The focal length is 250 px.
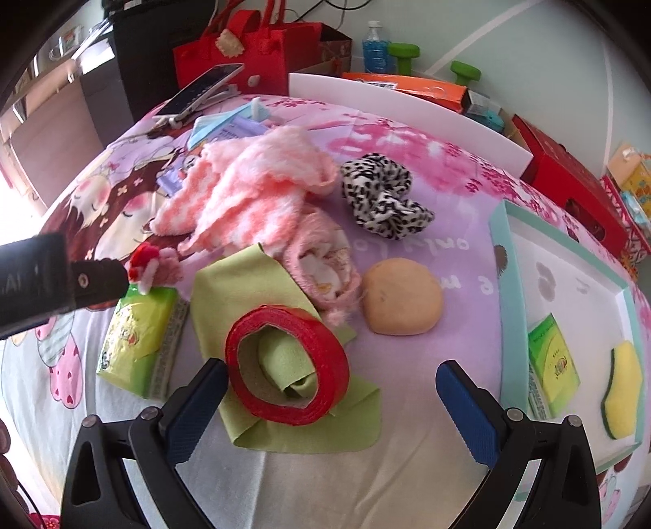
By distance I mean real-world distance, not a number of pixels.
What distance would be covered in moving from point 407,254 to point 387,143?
0.16 metres

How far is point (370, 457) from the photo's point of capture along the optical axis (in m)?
0.11

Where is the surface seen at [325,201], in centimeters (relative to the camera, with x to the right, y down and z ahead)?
(-0.3, -6.7, 18.7)

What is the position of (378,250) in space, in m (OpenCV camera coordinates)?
(0.034, -0.026, 0.173)

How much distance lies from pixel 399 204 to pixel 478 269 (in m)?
0.10

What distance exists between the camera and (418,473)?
0.338 feet

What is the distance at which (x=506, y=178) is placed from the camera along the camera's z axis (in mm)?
253

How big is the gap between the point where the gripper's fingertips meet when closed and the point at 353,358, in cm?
1.3

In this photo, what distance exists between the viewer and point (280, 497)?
3.68 inches

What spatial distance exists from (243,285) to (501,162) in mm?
399

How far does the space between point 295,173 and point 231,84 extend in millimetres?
427

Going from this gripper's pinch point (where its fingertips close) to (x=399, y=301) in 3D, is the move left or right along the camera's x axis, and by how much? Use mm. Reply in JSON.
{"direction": "right", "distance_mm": 38}

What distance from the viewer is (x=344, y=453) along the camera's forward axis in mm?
108

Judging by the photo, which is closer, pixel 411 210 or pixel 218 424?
pixel 218 424

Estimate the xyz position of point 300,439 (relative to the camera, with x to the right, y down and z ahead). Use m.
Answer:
(-0.015, 0.078, 0.110)

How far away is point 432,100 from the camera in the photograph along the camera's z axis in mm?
270

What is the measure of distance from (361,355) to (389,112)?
354 millimetres

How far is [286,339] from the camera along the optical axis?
104 mm

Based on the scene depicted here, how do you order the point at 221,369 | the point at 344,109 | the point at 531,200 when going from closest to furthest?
the point at 221,369, the point at 531,200, the point at 344,109

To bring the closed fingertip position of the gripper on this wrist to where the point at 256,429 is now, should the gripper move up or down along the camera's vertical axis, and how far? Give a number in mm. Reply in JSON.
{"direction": "down", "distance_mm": 37}

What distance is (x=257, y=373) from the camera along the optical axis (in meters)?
0.11

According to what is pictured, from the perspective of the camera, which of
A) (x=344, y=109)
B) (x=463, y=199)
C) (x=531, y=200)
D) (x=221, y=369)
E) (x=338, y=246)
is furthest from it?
(x=344, y=109)

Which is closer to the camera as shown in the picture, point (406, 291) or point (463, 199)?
point (406, 291)

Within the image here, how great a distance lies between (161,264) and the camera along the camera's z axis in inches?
4.64

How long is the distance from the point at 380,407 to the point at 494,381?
83 millimetres

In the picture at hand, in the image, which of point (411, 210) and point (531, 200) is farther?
point (531, 200)

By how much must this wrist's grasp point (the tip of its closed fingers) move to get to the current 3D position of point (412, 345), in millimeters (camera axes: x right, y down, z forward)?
(48, -2, 11)
